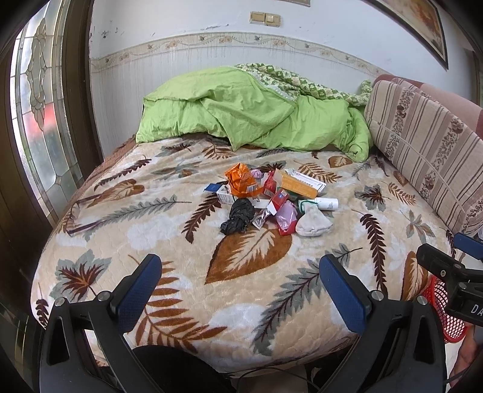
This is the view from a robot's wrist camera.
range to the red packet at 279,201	36 cm
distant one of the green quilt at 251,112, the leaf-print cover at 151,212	the green quilt
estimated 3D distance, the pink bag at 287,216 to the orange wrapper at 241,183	11 cm
